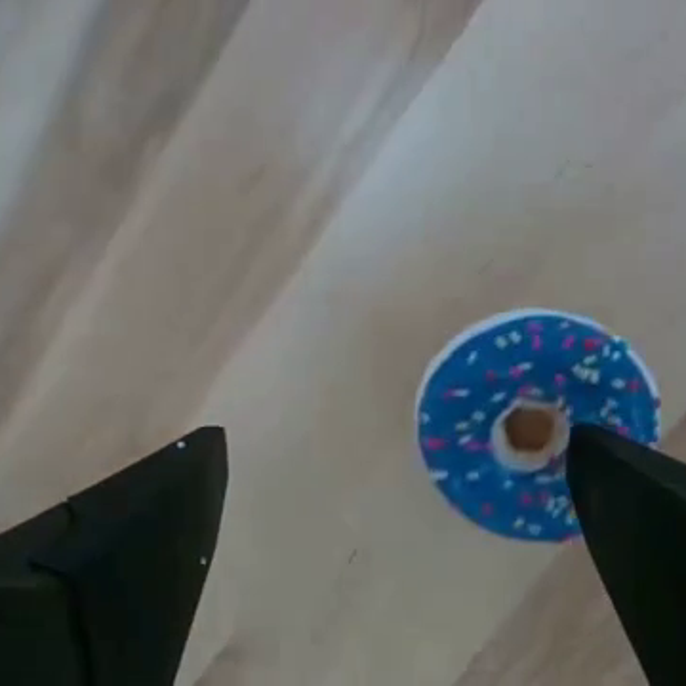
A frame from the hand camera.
Work out how much the end effector should move sideways and vertically to point at the blue donut at column 542, row 355. Use centimetres. Reply in plain English. -> I'd say 2.8 cm to the right and 1.4 cm up.
